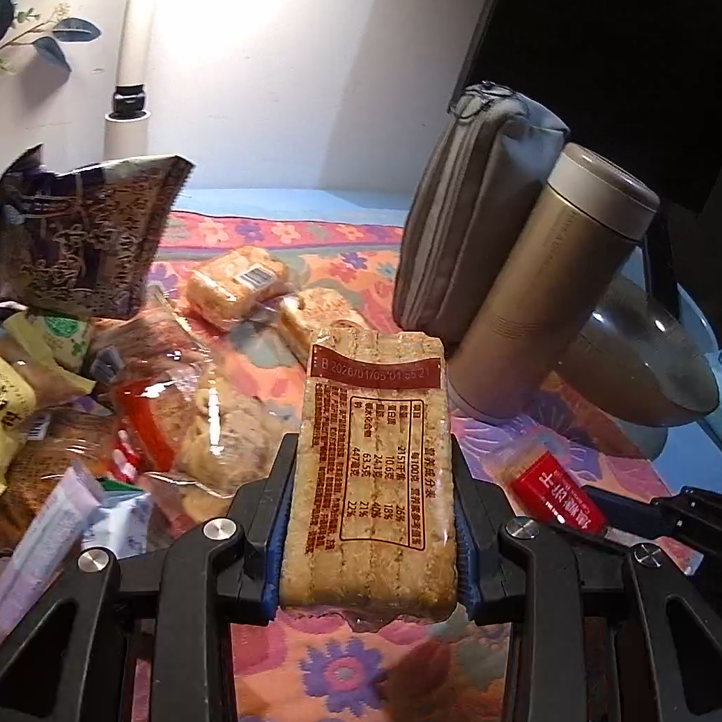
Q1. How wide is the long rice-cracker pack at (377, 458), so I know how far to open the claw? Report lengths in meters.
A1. Roughly 0.035m.

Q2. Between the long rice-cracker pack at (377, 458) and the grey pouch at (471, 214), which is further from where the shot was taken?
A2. The grey pouch is further away.

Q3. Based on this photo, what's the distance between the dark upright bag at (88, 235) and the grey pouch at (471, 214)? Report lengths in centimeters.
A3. Straight line: 23.2cm.

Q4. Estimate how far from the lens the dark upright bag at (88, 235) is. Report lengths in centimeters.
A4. Its depth is about 18.2cm.

